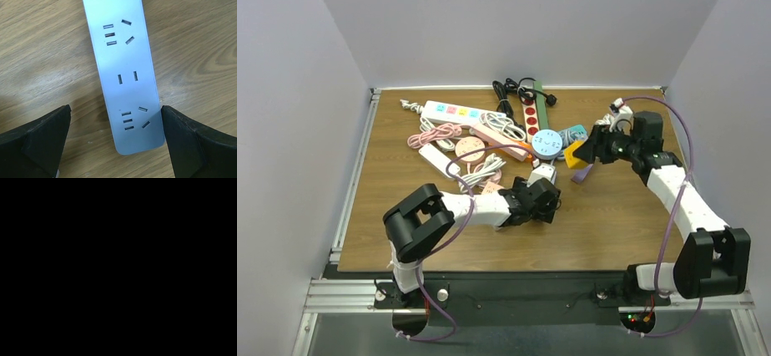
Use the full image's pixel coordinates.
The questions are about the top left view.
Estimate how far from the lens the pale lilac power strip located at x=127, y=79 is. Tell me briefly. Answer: Its depth is about 131 millimetres.
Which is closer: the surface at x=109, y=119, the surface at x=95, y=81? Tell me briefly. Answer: The surface at x=109, y=119, by the look of it.
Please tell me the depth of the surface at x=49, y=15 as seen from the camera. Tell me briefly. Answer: I'd estimate 150 millimetres.
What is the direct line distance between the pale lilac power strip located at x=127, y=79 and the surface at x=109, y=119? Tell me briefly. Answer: 35 millimetres
